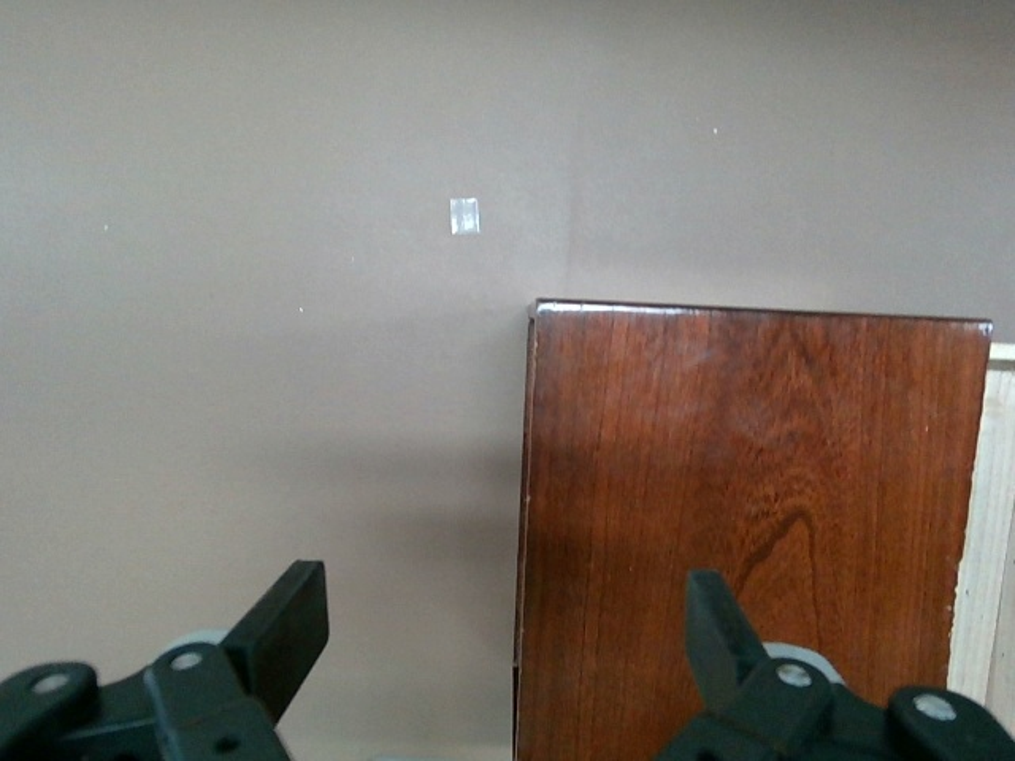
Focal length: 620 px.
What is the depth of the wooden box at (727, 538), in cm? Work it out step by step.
Actual size ≈ 25.7 cm
Opposite edges: (520, 530), (961, 549)
Apparent size = √((961 - 520)² + (549 - 530)²) = 441 px
Distance from the camera = focal length · actual size / apparent size = 620 · 25.7 / 441 = 36.1 cm
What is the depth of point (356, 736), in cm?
59.2
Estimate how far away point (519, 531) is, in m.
0.567
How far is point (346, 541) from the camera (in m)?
0.570
